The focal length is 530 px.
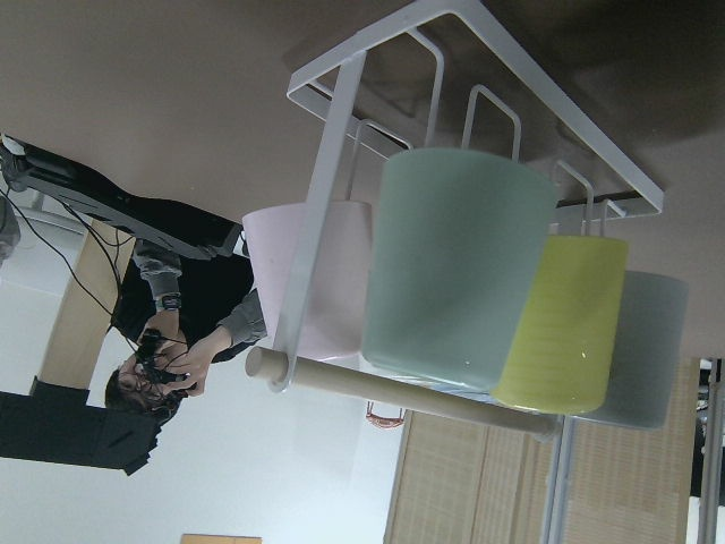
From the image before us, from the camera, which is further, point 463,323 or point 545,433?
point 545,433

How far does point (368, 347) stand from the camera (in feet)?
0.68

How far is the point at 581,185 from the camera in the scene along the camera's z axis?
37.1 centimetres

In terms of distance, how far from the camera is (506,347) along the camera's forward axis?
20.1cm

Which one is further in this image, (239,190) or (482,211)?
(239,190)

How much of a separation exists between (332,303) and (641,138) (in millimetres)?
200

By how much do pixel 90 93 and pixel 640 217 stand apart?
0.43 metres

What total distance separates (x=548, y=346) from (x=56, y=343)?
1114 millimetres

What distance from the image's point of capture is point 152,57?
335mm

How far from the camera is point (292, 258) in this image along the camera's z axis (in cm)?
27.2

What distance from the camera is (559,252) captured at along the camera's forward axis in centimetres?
24.1

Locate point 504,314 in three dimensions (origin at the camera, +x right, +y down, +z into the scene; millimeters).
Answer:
(52, 15, 195)

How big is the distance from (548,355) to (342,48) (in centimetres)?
18.6

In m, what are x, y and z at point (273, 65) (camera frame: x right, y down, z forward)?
(-0.053, -0.125, 0.313)

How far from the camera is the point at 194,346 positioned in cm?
134.6

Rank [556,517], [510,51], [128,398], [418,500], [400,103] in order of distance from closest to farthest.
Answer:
1. [510,51]
2. [400,103]
3. [556,517]
4. [128,398]
5. [418,500]

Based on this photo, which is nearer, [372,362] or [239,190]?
[372,362]

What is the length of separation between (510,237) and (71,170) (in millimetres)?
557

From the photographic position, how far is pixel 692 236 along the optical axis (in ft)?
1.35

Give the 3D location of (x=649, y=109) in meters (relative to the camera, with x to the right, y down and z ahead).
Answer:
(0.149, -0.086, 0.274)

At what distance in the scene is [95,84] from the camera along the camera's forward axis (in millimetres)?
387

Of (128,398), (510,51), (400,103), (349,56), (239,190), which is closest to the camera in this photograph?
(510,51)

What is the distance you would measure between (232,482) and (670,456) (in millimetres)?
1900
